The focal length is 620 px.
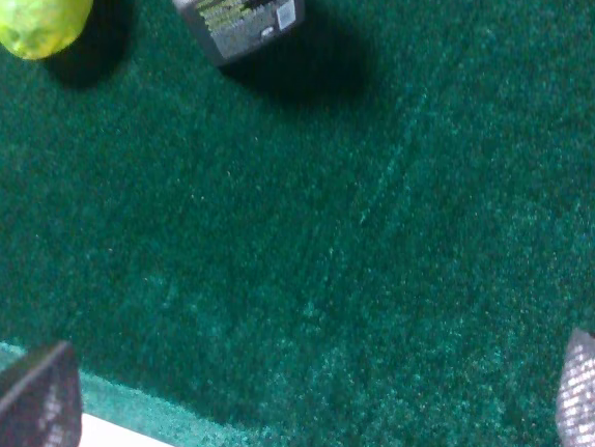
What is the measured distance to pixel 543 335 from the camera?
1.199 feet

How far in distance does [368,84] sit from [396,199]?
71 mm

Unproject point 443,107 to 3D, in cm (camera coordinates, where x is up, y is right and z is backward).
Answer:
(6.9, 8.7, -37.3)

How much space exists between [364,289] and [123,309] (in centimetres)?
14.3

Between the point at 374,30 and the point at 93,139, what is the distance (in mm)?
181

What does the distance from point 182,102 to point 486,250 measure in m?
0.201

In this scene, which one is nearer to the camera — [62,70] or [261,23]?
[261,23]

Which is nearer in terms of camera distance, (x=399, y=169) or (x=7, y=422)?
(x=7, y=422)

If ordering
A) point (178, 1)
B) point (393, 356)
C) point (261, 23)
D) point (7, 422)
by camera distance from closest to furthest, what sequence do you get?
point (7, 422) → point (178, 1) → point (261, 23) → point (393, 356)

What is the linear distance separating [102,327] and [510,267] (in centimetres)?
24.3

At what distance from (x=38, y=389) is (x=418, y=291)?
0.288 m

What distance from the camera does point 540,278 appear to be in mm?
367

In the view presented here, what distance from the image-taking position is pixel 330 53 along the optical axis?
0.376 meters

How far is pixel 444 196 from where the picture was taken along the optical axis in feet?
1.217

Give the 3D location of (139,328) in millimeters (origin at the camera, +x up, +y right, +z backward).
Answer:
(-62, -94, -371)

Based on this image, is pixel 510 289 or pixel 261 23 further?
pixel 510 289

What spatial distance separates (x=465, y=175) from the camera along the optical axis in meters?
0.371

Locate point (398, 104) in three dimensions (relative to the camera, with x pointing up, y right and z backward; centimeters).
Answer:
(7.1, 6.0, -37.4)

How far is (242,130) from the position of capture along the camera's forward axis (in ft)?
1.231

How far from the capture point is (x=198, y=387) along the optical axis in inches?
14.52

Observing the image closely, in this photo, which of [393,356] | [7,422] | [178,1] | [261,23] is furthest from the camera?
[393,356]

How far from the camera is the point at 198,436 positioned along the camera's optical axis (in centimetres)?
36.7

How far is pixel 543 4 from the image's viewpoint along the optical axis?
37.4 centimetres
